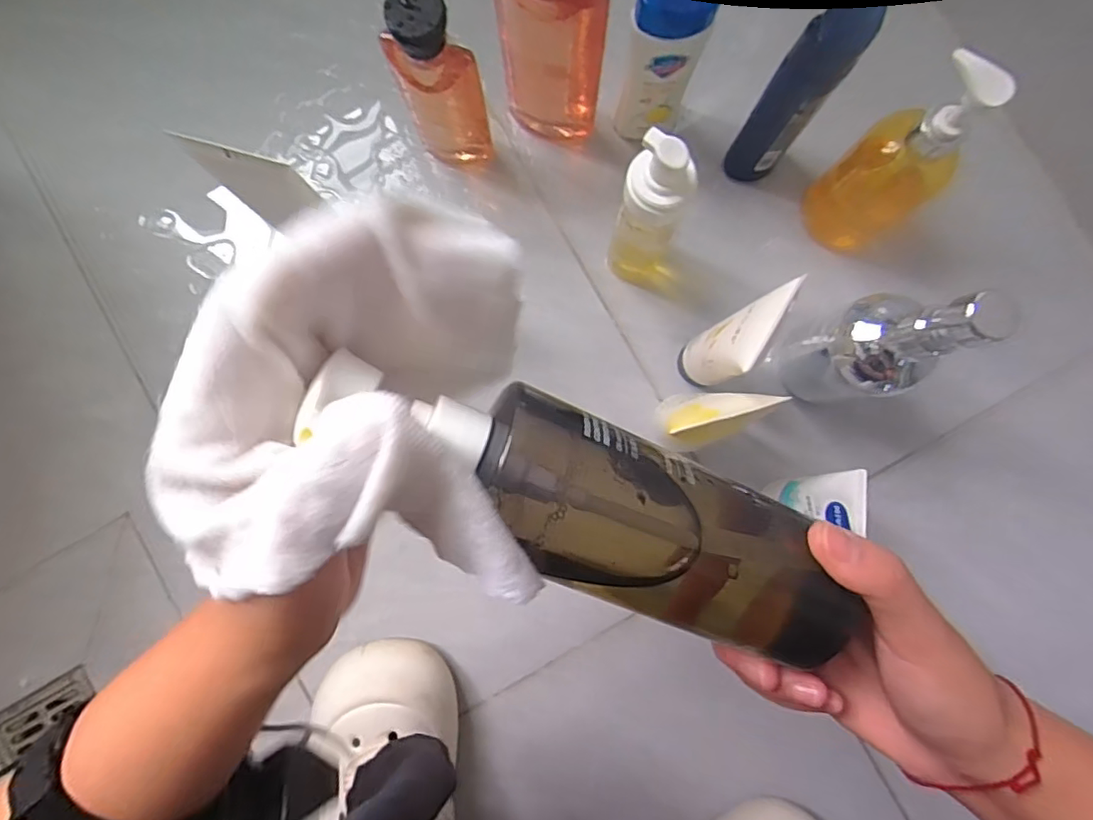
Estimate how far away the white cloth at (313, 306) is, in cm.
17.5
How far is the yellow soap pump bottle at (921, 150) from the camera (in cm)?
41.8
